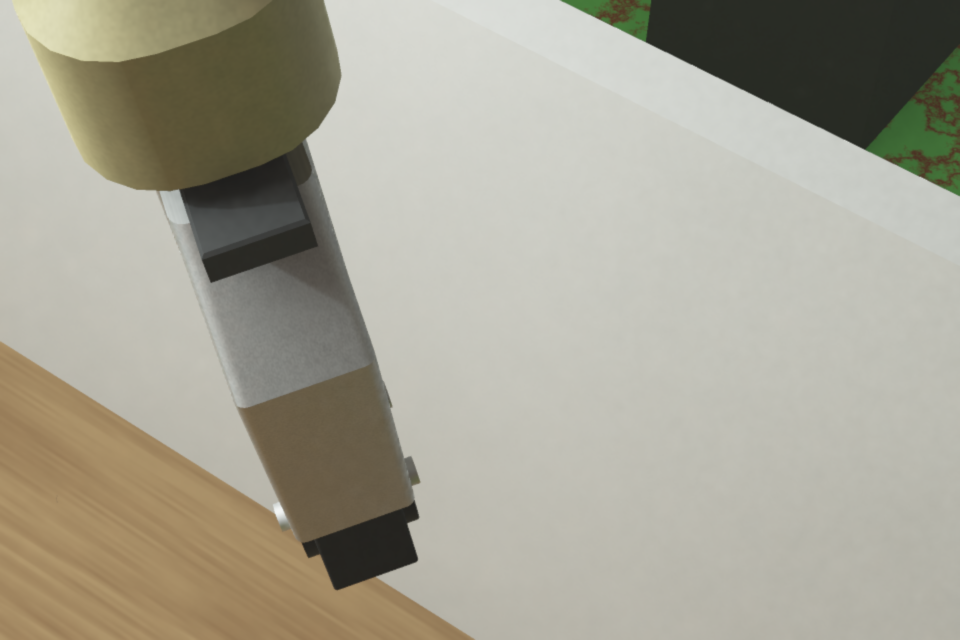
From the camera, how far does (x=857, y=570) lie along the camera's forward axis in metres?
0.58

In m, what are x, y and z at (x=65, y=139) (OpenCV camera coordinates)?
(-0.130, -0.057, 0.692)

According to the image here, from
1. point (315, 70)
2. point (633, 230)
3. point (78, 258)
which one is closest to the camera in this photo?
point (315, 70)

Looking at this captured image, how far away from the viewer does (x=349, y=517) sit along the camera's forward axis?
33.8 cm

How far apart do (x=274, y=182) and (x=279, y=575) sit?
47.7 cm

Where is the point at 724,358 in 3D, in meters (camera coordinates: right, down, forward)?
(0.062, 0.010, 0.563)

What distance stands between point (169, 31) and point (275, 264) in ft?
0.14

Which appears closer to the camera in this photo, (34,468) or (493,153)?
(493,153)

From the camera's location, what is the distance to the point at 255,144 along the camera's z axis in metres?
0.27

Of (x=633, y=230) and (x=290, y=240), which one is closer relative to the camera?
(x=290, y=240)

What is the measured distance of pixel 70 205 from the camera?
2.347 feet

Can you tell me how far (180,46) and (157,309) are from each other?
0.48 metres

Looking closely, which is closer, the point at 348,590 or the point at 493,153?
the point at 493,153

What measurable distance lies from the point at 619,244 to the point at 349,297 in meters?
0.28

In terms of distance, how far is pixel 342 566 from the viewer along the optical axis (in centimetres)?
37.8

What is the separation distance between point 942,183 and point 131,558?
1259 mm

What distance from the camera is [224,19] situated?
0.25 m

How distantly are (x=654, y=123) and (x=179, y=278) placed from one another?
0.741 feet

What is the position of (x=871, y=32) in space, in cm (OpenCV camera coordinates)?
(31.8, -23.4, 179.2)

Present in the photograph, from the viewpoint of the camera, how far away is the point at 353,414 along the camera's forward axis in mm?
302

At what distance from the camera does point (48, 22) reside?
10.01 inches

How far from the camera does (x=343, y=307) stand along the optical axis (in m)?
0.29

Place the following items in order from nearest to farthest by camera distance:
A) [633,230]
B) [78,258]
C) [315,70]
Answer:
[315,70]
[633,230]
[78,258]
